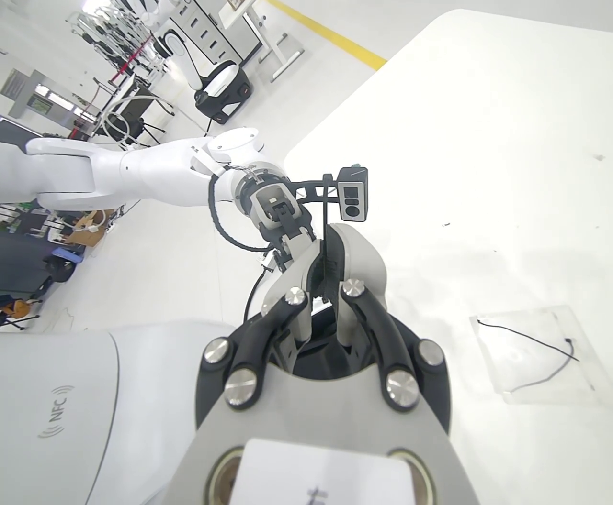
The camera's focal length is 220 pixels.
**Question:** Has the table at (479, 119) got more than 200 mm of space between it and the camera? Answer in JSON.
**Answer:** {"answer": true}

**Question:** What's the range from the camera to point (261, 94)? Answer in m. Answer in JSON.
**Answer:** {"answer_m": 2.410}

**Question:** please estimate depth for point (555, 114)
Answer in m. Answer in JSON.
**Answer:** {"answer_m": 0.342}

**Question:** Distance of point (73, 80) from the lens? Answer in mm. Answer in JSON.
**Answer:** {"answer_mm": 3905}

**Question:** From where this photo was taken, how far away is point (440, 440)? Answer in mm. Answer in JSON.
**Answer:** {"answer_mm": 52}

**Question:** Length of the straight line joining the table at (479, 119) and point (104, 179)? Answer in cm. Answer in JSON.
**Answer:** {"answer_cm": 66.3}

